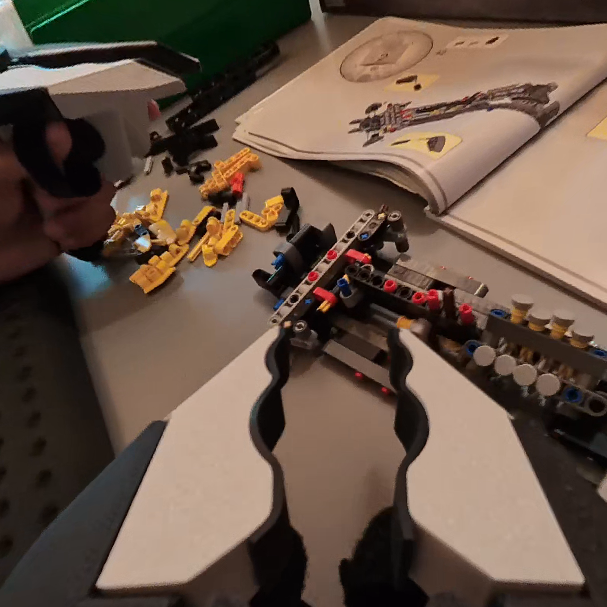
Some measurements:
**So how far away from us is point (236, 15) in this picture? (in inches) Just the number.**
20.3

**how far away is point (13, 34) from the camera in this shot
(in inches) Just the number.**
23.9

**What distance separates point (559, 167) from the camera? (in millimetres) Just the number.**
252

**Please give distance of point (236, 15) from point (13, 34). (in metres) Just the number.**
0.286

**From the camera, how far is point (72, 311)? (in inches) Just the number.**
13.3

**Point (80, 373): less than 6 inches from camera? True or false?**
False.

